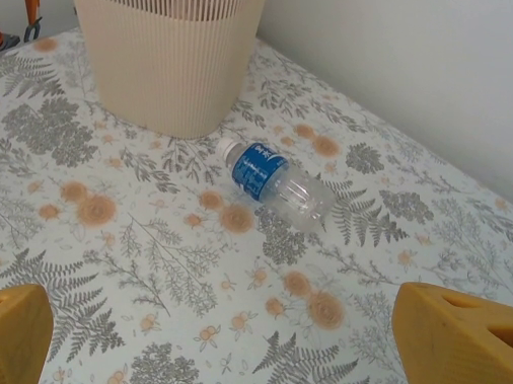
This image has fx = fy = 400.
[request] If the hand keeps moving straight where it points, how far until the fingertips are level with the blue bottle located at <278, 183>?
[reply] Looks like 34.8 centimetres.
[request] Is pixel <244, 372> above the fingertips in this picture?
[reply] Nope.
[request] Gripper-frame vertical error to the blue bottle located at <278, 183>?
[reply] You'd move 16.8 centimetres down.
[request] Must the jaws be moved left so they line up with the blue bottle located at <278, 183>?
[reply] nope
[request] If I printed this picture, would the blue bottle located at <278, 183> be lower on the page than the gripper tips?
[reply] Nope.
